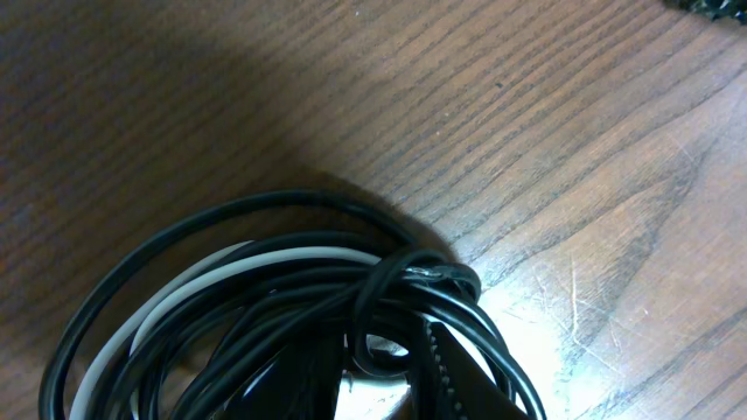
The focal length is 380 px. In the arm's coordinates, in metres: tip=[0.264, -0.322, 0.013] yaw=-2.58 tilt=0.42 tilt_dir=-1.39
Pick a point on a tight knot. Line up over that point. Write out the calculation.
Tight knot: at (407, 274)
Where the gripper would land: (367, 333)
Offset right in the picture ≈ 0.012 m
Offset up in the picture ≈ 0.015 m
Picture right, in the arm's axes = (cos(yaw), sin(yaw)) = (cos(-2.58), sin(-2.58)) = (-0.846, -0.533)
Picture up, in the arm's axes = (-sin(yaw), cos(yaw)) = (0.533, -0.846)
Move = offset right · picture right + offset up · picture up = 0.012 · (-0.846, -0.533) + 0.015 · (0.533, -0.846) = (-0.002, -0.019) m
New position = tip + move = (0.264, -0.322) + (-0.002, -0.019) = (0.262, -0.341) m
Distance to move = √((-0.002)² + (-0.019)²) = 0.019 m
Already lined up (within 0.02 m)? 0.019 < 0.02, so yes
